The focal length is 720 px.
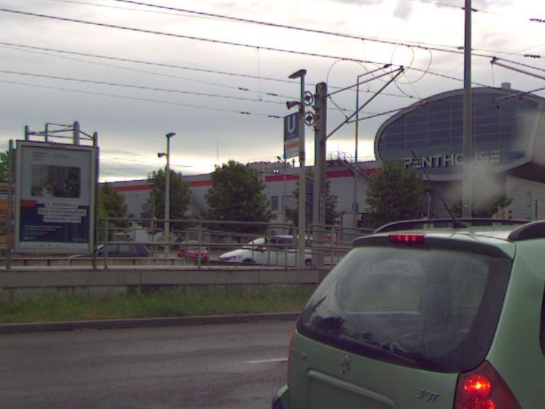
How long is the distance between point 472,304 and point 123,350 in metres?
6.40

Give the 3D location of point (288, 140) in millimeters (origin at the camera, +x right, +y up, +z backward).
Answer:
(384, 1325, -15679)

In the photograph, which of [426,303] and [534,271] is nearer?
[426,303]

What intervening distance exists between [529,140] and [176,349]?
71.2m

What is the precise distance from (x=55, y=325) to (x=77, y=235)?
10.6 ft

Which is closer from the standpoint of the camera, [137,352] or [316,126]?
[137,352]

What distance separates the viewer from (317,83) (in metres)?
29.2

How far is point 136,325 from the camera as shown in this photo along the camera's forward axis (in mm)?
10525

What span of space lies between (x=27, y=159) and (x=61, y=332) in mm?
4235

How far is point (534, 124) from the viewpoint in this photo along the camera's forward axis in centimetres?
7334

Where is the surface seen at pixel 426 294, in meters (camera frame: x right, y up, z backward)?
(0.53, -0.30, -2.42)

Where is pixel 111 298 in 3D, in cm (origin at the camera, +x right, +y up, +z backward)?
(-253, -145, -1180)

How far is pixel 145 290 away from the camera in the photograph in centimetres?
1369

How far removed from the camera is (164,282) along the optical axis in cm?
1377

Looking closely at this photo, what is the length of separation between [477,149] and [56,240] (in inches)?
2730

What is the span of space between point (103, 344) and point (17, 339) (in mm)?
1180

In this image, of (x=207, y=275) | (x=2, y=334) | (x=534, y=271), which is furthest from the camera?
(x=207, y=275)

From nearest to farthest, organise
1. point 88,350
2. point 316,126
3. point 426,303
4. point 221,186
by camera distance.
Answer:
point 426,303 → point 88,350 → point 316,126 → point 221,186

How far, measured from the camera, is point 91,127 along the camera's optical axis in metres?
49.8

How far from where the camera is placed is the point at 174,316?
37.0ft

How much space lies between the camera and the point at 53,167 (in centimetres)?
1315

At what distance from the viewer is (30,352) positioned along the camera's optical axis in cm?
822

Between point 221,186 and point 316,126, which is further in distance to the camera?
point 221,186
